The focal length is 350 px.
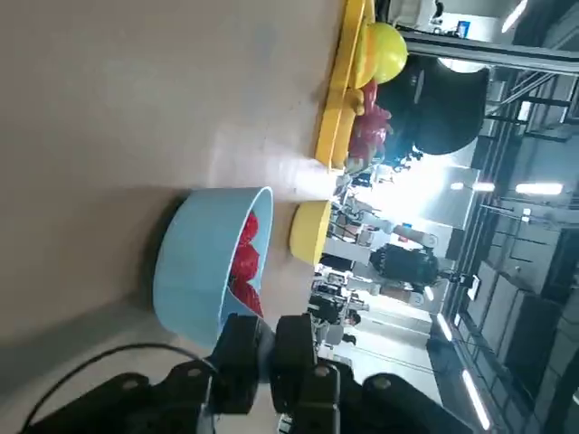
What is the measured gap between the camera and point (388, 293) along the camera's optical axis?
8.297ft

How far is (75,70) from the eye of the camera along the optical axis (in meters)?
0.132

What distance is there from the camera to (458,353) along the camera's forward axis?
6112 millimetres

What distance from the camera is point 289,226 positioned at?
0.559 m

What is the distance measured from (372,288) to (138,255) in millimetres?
2465

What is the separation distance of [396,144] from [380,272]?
1.441 metres

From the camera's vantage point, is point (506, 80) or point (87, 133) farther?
point (506, 80)

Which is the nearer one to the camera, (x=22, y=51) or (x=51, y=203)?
(x=22, y=51)

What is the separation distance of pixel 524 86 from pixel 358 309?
4.915m

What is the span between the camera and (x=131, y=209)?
0.182 metres

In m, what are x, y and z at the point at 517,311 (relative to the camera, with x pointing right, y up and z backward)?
(3.475, -1.406, -5.365)

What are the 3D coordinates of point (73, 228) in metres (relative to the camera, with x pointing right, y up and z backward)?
(-0.094, -0.003, -0.149)

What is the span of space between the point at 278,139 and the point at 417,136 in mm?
914

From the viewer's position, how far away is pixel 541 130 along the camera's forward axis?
5.921 metres

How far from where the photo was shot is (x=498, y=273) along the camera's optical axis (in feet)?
20.532

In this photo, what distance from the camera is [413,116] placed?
1.155m

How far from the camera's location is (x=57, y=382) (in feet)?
0.525

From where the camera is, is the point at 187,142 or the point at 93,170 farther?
the point at 187,142

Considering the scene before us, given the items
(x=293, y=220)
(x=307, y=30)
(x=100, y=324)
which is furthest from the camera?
(x=293, y=220)

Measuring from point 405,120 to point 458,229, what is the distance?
19.915 ft

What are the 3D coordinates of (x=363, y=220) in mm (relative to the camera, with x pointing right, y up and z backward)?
(534, 4, -2640)

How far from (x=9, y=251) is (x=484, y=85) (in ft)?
4.153

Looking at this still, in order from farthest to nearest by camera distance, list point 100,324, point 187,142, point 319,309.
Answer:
point 319,309
point 187,142
point 100,324
